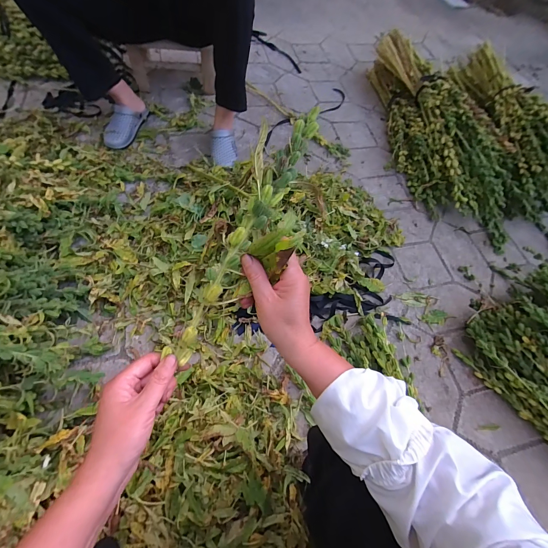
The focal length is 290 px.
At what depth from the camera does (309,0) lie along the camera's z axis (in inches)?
61.90

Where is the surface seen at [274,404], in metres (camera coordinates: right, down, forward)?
(0.002, 0.320, 0.709)

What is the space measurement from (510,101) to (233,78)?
3.387 feet

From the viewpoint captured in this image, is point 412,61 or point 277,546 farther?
point 412,61

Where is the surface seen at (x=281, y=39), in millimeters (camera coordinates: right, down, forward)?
(39, -1161, 1431)

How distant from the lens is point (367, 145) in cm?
119.0

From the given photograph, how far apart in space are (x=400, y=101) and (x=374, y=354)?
3.385ft

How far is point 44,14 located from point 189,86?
0.52 meters

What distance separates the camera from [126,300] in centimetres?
78.7

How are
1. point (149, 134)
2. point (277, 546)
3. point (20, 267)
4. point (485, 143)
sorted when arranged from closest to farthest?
1. point (277, 546)
2. point (20, 267)
3. point (485, 143)
4. point (149, 134)

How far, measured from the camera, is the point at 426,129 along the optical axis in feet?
3.50

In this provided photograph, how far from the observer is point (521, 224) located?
1039 mm

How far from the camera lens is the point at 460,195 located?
0.97 m

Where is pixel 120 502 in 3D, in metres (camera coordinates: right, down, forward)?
(-0.272, 0.407, 0.514)

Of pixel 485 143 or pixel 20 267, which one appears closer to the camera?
pixel 20 267

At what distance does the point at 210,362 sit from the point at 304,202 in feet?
1.72

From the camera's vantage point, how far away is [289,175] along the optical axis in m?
0.34

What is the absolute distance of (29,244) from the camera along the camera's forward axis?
2.411 feet

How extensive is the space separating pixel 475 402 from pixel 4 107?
5.876ft

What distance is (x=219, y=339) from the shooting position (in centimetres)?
76.2

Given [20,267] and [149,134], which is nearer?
[20,267]

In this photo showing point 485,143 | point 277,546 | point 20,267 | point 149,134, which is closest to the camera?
point 277,546

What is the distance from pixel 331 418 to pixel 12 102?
1490mm
